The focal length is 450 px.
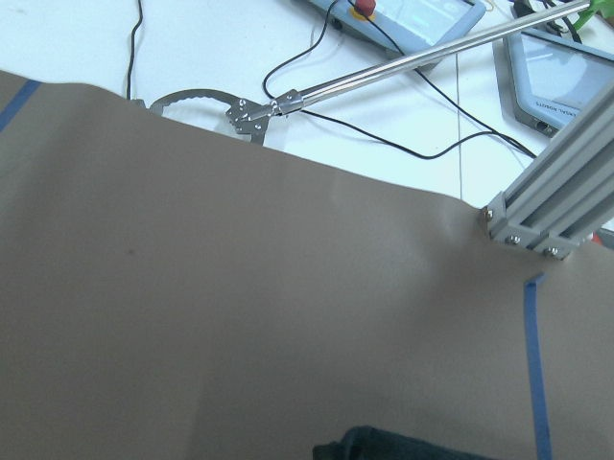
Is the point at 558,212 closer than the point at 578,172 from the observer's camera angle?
No

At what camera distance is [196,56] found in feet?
1.82

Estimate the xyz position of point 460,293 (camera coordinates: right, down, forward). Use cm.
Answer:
(10.9, 4.4, 32.0)

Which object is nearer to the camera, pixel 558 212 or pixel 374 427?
pixel 374 427

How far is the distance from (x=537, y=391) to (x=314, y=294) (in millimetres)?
160

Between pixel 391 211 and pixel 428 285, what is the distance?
0.06 metres

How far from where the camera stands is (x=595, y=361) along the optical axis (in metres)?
0.32

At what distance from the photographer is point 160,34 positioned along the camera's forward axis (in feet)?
1.85

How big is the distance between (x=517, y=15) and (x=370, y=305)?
2.436 feet

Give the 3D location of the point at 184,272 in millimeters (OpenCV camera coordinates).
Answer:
(-78, 25, 283)

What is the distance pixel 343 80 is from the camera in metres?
0.53

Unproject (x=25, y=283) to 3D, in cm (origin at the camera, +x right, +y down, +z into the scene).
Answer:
(-16.3, 2.9, 25.7)

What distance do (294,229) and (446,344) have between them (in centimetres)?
12.9

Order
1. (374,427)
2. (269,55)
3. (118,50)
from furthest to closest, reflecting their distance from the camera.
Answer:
(269,55) → (118,50) → (374,427)

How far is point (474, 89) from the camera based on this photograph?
646mm

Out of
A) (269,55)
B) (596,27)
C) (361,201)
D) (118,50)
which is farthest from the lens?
(596,27)

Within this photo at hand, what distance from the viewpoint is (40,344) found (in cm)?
24.2

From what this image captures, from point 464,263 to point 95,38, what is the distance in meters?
0.49

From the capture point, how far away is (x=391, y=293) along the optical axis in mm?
308

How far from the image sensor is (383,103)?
0.58m

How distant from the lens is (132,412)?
23.4cm

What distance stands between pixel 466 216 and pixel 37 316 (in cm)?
30.6
